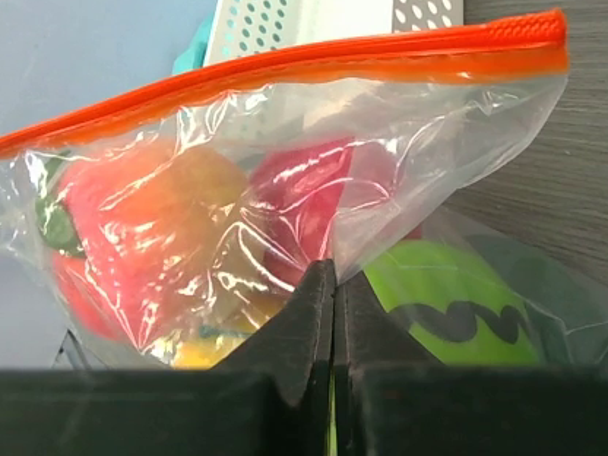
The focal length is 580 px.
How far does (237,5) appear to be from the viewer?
507 mm

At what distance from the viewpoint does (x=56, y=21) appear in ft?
2.319

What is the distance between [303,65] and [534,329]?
0.588ft

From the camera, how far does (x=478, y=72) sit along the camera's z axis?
140 mm

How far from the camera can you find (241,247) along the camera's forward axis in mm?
183

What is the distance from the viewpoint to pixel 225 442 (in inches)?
1.35

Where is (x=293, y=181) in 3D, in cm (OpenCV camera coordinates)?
(-0.3, -1.4, 17.9)

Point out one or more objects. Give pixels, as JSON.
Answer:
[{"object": "zipper strip", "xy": [265, 69]}, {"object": "green fruit", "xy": [456, 295]}]

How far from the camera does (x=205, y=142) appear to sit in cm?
19.1

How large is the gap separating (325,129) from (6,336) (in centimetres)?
73.7

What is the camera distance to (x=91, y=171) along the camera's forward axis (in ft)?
0.676

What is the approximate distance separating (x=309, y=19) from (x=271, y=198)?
400mm

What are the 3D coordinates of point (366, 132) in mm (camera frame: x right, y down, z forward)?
(19, -29, 170)

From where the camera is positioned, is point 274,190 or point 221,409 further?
point 274,190

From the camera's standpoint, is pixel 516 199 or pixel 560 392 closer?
pixel 560 392

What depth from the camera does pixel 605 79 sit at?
280mm

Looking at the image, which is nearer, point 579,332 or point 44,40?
point 579,332

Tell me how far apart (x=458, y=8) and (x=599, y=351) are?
23.8cm
